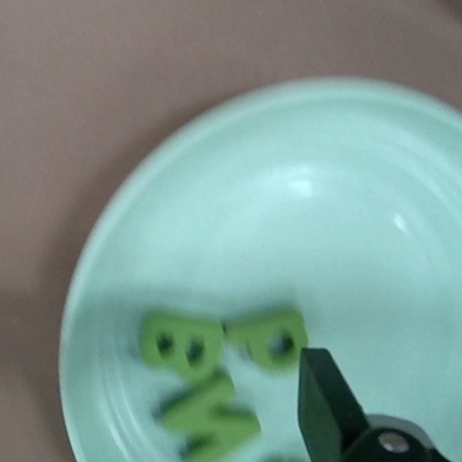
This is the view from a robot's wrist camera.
what correction lines the end effector up with the green letter at pixel (216, 429)? horizontal and vertical
Measure in millimeters. Use signs: + is right and down. -> [28, 47]
what correction lines the end effector up with the plate at pixel (344, 203)? horizontal and vertical
Measure in millimeters. Positive means right and down. -> [79, -41]
Quick one: depth of the green letter at pixel (216, 429), in millimeters? -> 217
Tool tip moves 100 millimeters along its heading. Still short of the plate at pixel (344, 203) afterwards? -> no
